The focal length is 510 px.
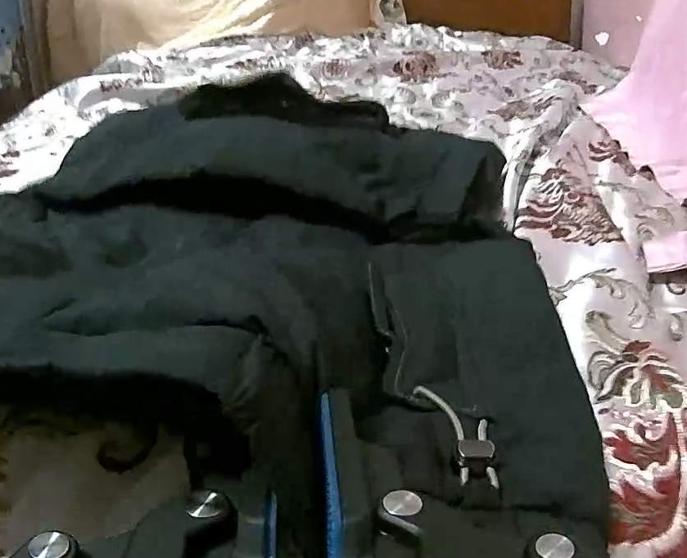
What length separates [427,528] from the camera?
7.0 cm

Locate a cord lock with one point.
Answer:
(470,448)

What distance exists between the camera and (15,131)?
673 mm

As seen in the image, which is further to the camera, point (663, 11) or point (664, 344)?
point (663, 11)

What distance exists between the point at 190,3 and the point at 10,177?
1.12 meters

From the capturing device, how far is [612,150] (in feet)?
2.24

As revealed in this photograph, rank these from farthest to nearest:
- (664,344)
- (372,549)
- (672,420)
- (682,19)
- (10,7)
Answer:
(10,7) > (682,19) > (664,344) > (672,420) > (372,549)

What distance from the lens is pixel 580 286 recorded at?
1.138ft

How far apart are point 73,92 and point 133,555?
95.9 centimetres

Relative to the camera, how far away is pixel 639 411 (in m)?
0.24

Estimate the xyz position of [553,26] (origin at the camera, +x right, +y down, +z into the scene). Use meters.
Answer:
(0.832, -0.962, 1.664)

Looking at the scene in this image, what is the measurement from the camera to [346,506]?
75 mm

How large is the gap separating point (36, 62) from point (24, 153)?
111.8cm

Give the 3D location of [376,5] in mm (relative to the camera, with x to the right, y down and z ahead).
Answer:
(142, -1015, 1691)

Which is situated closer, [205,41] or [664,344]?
[664,344]

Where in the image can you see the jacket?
(208,248)

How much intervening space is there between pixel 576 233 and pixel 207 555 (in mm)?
434

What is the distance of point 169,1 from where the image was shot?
4.401 feet

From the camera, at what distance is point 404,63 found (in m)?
1.09
